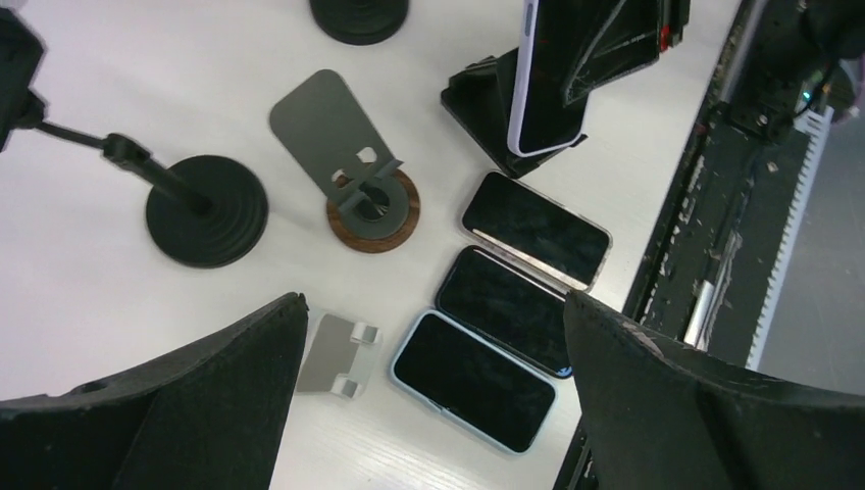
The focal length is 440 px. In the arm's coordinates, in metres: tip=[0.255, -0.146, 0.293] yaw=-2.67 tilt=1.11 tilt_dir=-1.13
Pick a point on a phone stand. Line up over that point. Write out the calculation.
Phone stand: at (478, 92)
Spot straight below the gripper: (424, 332)
Error right in the picture ≈ 0.050 m
Error up in the picture ≈ 0.210 m
Picture right, in the arm's axes = (cos(yaw), sin(yaw)) = (cos(-2.67), sin(-2.67)) = (-0.891, -0.454)
Picture up, in the arm's axes = (-sin(yaw), cos(yaw)) = (0.454, -0.891)
Move = error right * picture right + error up * picture up = 0.050 * (-0.891, -0.454) + 0.210 * (0.454, -0.891) = (0.051, -0.210) m
Target = tip + move = (0.255, -0.146) + (0.051, -0.210) = (0.306, -0.356) m
Distance to move = sqrt(0.051^2 + (-0.210)^2) = 0.216 m
Lined up to begin with (within 0.02 m)? 0.216 >= 0.02, so no
